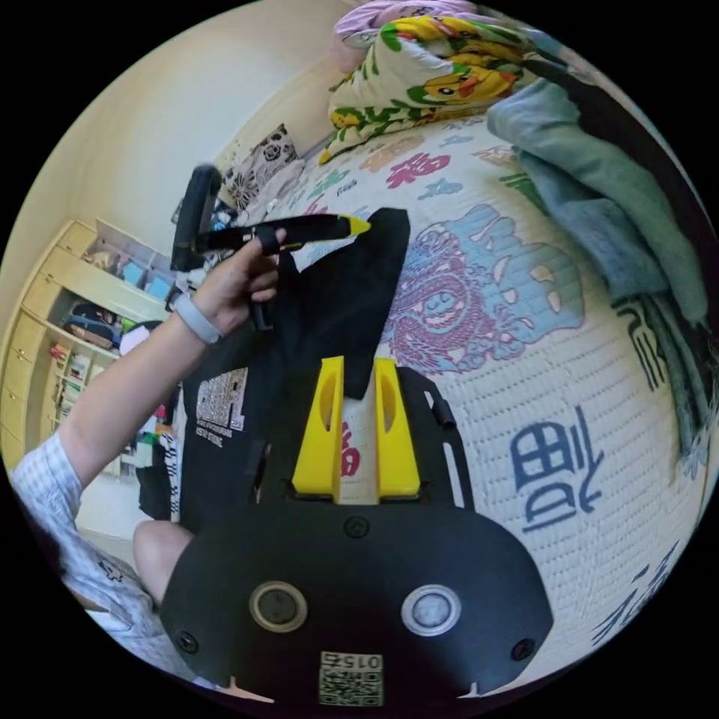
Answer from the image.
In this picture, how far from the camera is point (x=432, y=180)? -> 9.7 in
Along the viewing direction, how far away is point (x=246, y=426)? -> 12.0 in
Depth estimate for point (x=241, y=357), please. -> 15.5 in
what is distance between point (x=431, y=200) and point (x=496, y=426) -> 11.6 in
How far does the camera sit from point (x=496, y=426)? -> 4.8 in
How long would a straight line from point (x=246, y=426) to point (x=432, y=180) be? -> 19.6 in
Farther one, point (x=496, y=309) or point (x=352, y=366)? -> point (x=352, y=366)
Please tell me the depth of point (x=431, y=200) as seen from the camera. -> 9.2 in
